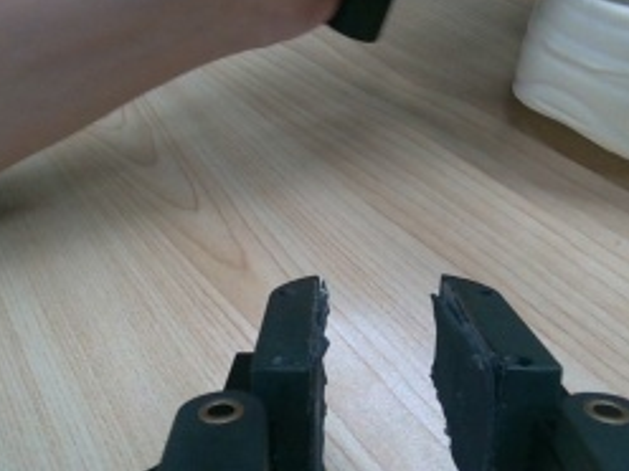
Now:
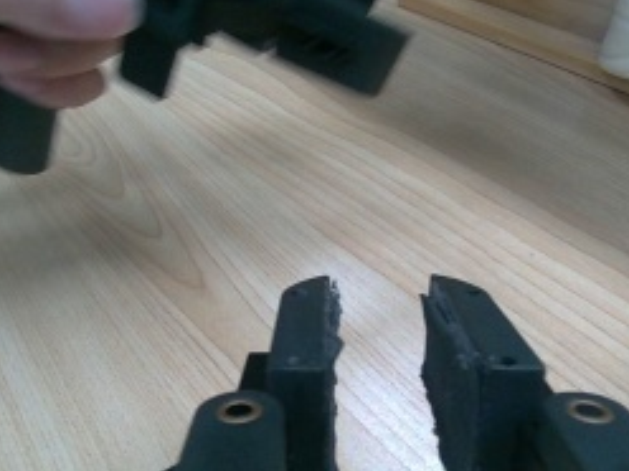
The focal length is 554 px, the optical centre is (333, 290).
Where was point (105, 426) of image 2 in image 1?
[138, 422]
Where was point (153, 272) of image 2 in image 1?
[190, 249]
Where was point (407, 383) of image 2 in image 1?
hidden
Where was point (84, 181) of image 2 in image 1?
[114, 147]
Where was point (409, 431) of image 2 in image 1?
hidden
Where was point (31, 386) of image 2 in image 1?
[56, 372]
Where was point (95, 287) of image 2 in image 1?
[126, 264]
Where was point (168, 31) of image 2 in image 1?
moved
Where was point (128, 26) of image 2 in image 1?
out of view
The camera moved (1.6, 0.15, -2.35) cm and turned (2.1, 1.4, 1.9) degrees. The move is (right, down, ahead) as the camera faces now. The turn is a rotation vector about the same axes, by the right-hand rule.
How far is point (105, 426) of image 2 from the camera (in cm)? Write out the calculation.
Match in image 1: (138, 422)
Lens distortion: small
Without the rotation = (138, 422) rotated by (-2.1, -1.4, -1.9) degrees = (126, 452)
Disparity in y = 452 − 426 = 26 px
Pixels from centre = 452 − 290 = 162 px
Depth = (focal length × move down − pixels from centre × move ahead) ÷ disparity = (554 × 0.15 − 162 × (-2.35)) ÷ 26 = (83.1 − (-380.7)) ÷ 26 = 463.8 ÷ 26 = 17.8 cm
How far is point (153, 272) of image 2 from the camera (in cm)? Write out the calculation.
Match in image 1: (190, 249)
Lens distortion: small
Without the rotation = (190, 249) rotated by (-2.1, -1.4, -1.9) degrees = (175, 274)
Disparity in x = 175 − 153 = 22 px
Pixels from centre = 175 − 333 = -158 px
Depth = (focal length × move right − pixels from centre × move ahead) ÷ disparity = (554 × 1.6 − (-158) × (-2.35)) ÷ 22 = (886.4 − 371.3) ÷ 22 = 515.1 ÷ 22 = 23.4 cm
